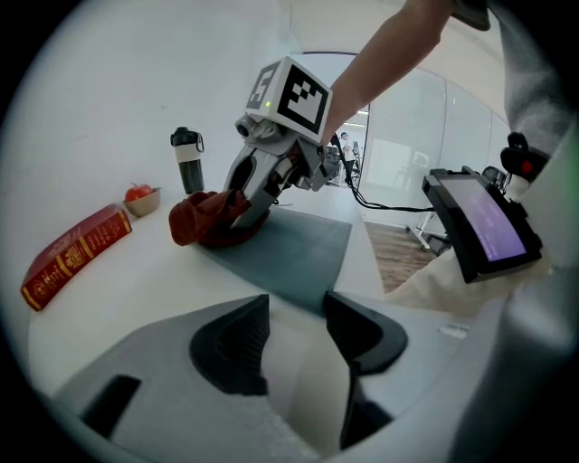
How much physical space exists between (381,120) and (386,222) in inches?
66.64

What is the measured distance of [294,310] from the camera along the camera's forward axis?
0.345 feet

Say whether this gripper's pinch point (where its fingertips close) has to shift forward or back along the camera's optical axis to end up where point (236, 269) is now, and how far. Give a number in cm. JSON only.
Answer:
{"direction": "forward", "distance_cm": 2.9}

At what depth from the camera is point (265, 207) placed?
0.517 ft

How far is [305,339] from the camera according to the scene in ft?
0.278

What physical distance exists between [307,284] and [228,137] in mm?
794

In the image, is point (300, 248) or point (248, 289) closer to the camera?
point (248, 289)

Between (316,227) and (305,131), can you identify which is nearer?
(305,131)

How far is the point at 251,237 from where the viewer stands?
0.187 m

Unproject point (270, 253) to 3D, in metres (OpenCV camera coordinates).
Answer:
(-0.025, 0.028, 0.162)

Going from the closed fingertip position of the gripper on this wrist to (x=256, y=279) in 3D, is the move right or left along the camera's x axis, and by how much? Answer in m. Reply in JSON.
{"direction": "left", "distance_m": 0.042}

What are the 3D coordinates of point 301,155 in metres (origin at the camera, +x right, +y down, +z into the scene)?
(0.011, -0.080, 0.134)

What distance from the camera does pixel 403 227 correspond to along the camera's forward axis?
2.088 metres

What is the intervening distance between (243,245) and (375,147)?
2474 mm

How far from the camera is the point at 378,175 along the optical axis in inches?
75.04

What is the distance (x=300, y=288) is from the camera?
0.404ft

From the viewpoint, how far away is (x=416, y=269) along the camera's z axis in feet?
4.080

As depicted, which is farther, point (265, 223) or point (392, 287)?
point (392, 287)

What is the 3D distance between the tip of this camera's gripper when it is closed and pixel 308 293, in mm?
13

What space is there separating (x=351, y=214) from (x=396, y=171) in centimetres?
234.5

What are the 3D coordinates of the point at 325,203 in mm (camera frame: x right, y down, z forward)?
(86, -69, 335)

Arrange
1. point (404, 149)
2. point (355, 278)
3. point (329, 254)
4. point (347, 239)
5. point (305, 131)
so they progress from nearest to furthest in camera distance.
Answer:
point (305, 131), point (355, 278), point (329, 254), point (347, 239), point (404, 149)

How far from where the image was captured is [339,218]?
261 mm

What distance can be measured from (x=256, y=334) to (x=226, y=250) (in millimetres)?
108

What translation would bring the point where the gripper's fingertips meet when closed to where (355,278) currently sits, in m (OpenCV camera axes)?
(0.062, -0.001, 0.027)

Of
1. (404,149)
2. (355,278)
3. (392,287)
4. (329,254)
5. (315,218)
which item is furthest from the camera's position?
(404,149)

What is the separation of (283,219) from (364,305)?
18.5 cm
